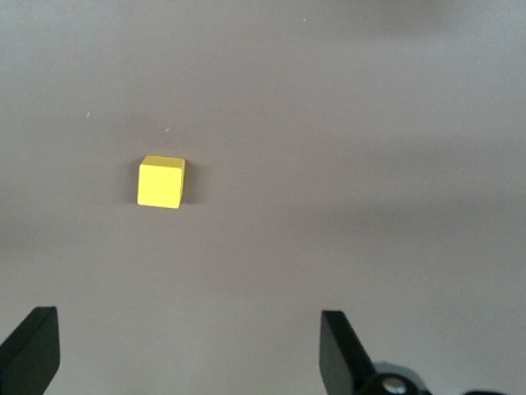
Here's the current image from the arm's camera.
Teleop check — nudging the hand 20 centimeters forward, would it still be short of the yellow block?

yes

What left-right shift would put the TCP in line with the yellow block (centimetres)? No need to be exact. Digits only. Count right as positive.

-6

